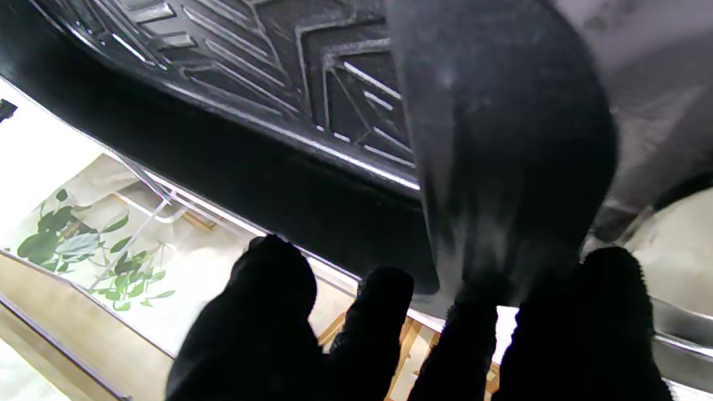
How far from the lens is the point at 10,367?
2.875 feet

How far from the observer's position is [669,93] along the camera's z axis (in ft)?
0.349

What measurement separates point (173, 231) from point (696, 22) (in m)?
1.018

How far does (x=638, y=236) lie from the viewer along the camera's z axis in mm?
152

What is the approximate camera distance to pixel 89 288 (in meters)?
0.942

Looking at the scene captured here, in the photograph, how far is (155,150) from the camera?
0.238 m

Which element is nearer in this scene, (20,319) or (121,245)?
(20,319)

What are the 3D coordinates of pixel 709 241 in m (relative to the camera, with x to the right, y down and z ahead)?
(0.122, 0.014, 0.138)

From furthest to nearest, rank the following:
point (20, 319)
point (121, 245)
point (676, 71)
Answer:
point (121, 245) > point (20, 319) > point (676, 71)

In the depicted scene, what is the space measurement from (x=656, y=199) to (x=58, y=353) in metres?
0.326

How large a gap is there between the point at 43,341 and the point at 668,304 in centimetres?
35.1

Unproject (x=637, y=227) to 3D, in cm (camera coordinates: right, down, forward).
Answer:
(10.2, 1.0, 14.9)

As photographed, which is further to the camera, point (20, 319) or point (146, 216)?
point (146, 216)

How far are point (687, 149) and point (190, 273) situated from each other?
95.1 cm

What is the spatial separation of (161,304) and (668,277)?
93.2cm

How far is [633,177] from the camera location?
13.6 cm

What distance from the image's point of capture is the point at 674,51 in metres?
0.097

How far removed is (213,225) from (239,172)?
821 millimetres

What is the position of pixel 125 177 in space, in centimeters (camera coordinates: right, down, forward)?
(-52.2, -5.0, 106.7)

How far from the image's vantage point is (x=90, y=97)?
259mm

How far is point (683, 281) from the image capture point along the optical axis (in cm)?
16.5

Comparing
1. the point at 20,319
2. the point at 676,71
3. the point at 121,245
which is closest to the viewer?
the point at 676,71
